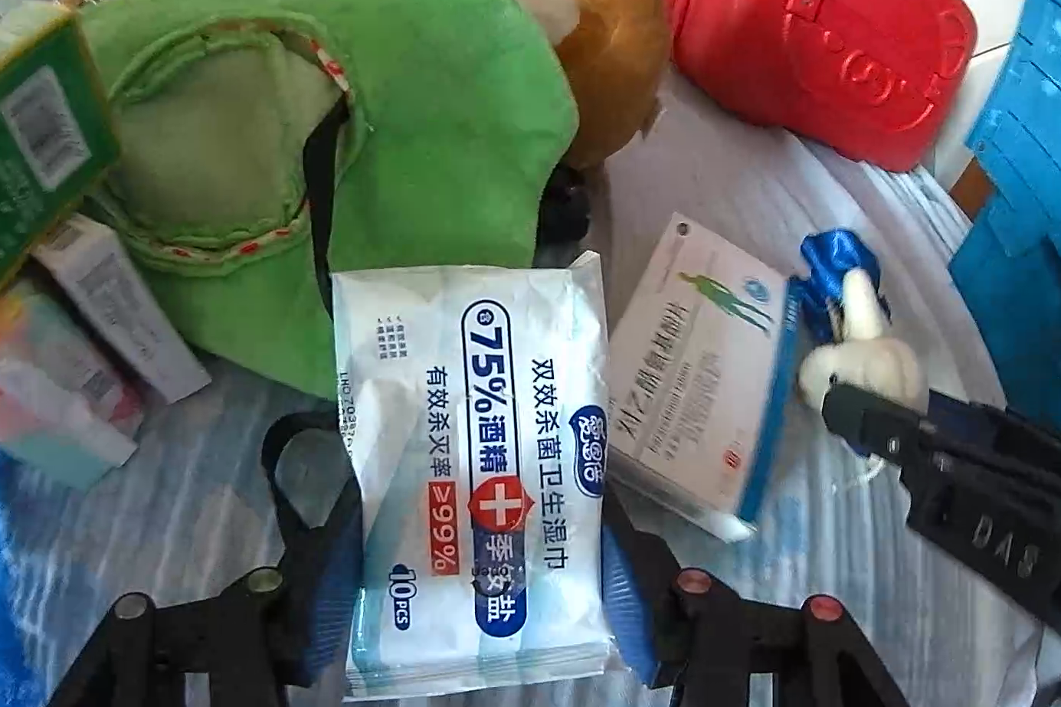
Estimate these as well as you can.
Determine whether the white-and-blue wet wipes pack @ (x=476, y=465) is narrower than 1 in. no
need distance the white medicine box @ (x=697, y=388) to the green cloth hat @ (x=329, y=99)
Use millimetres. roughly 146 mm
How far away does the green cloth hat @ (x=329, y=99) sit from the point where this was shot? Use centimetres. roughly 11.7 cm
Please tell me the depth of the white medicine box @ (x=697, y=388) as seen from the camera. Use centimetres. roughly 14.3 cm
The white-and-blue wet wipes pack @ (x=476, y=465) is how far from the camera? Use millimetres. roughly 105 mm
